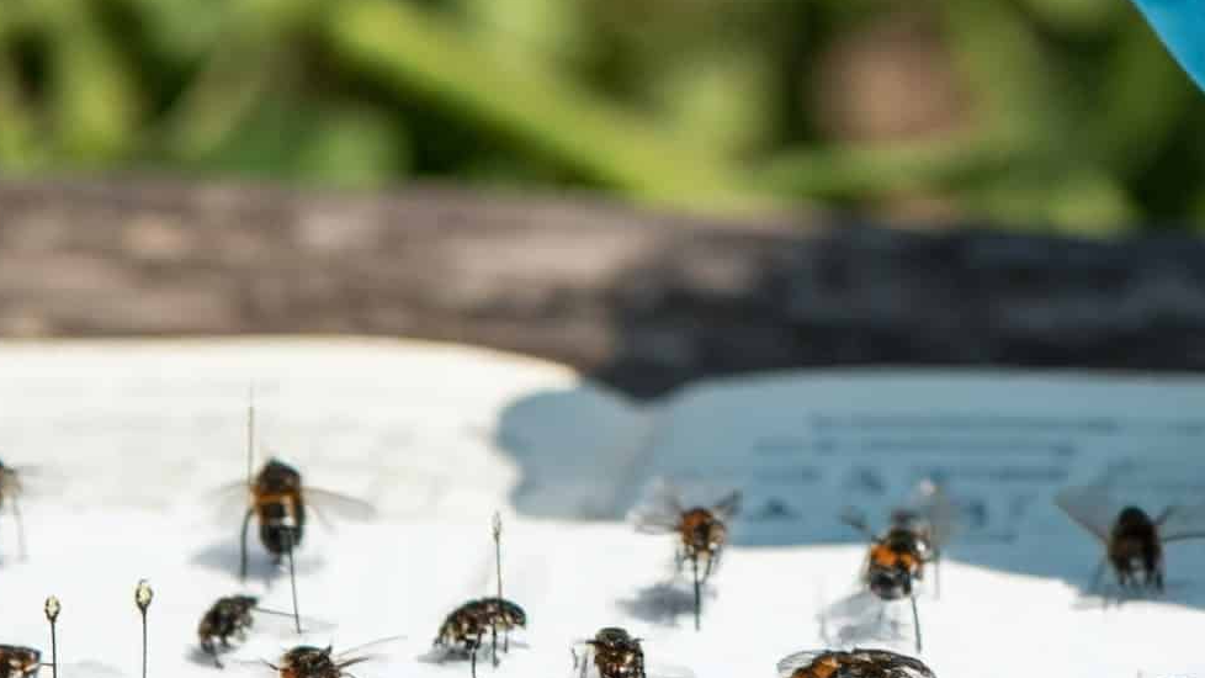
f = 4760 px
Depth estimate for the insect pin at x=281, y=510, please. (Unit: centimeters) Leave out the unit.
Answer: 52.9
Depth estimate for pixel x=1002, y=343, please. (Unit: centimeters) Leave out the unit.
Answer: 65.2
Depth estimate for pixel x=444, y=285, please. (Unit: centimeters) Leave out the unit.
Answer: 66.8
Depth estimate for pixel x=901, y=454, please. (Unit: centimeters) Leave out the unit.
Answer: 57.3
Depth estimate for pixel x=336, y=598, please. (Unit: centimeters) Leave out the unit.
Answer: 52.1
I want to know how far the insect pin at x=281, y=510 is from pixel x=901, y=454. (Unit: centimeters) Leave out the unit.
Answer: 8.0
